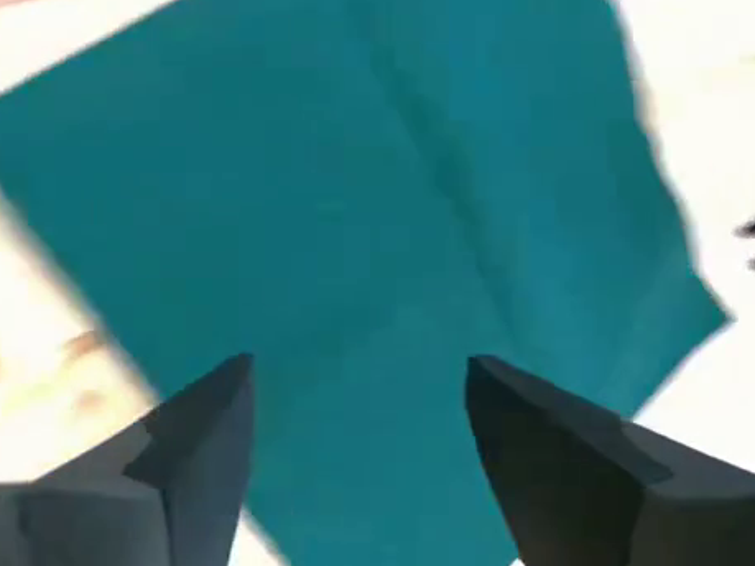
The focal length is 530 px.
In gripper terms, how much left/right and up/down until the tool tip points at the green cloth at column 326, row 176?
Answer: 0.9 cm left / 3.2 cm up.
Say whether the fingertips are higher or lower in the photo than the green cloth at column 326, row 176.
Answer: Lower.
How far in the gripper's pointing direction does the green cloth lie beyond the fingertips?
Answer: Approximately 7.2 cm.
